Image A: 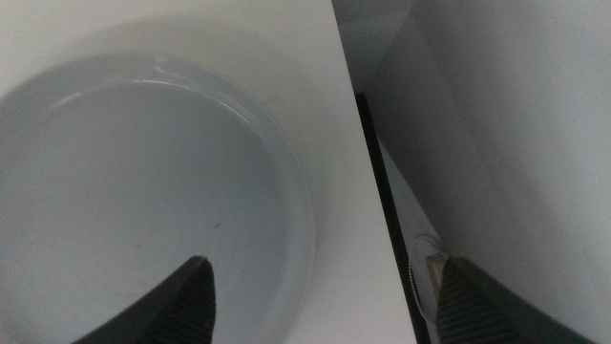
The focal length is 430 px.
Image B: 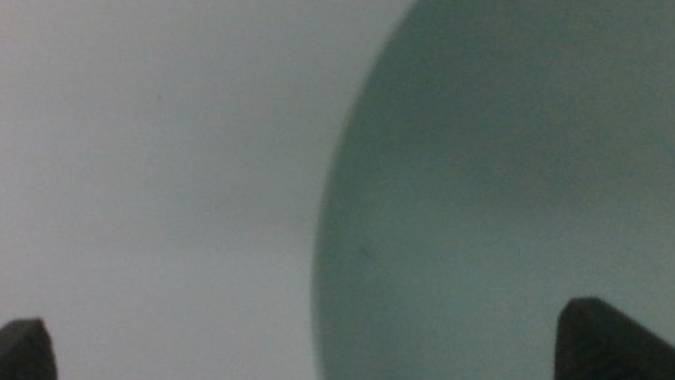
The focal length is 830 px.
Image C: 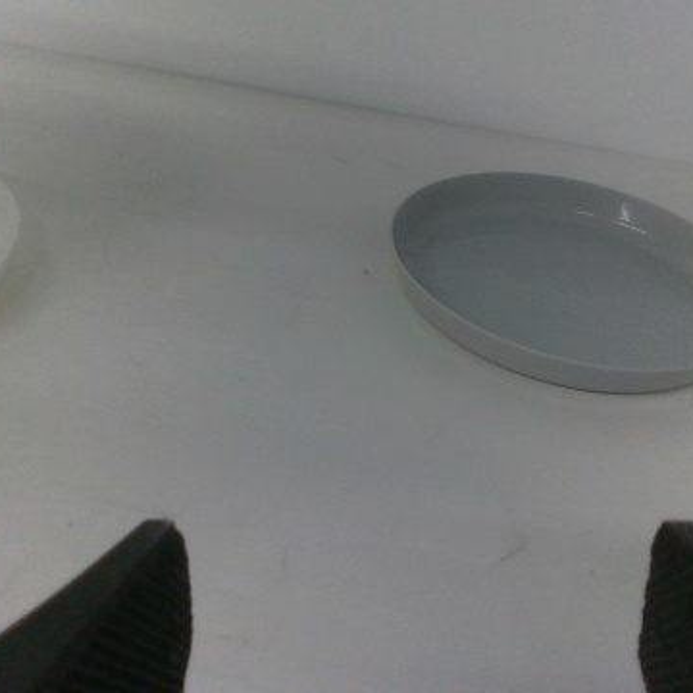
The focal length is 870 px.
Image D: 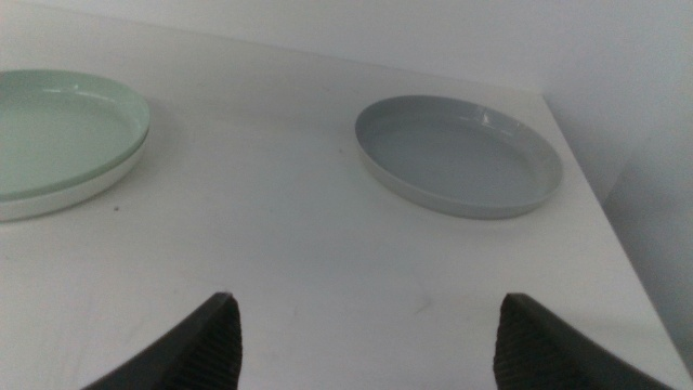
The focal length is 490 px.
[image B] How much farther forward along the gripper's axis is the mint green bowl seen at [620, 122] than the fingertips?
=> About 6.7 centimeters.
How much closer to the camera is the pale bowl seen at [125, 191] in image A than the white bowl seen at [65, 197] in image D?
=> 10.0 centimeters.
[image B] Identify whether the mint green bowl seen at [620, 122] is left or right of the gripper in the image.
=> Right.
